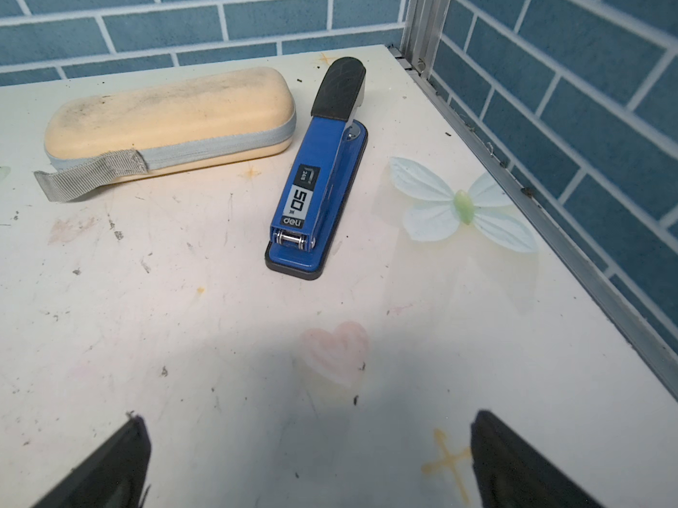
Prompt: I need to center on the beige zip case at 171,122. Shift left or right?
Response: Left.

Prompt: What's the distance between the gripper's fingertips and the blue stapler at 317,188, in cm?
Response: 12.9 centimeters.

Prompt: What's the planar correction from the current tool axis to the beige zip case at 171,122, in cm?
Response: 9.3 centimeters to the left; 5.6 centimeters up.

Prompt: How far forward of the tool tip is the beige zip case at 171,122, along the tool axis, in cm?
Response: 17.5 centimeters.

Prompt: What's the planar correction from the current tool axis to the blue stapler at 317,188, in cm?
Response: 0.8 centimeters to the right; 2.7 centimeters up.

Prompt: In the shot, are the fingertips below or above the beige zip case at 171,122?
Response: Below.

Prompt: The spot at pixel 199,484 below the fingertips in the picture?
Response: Yes.

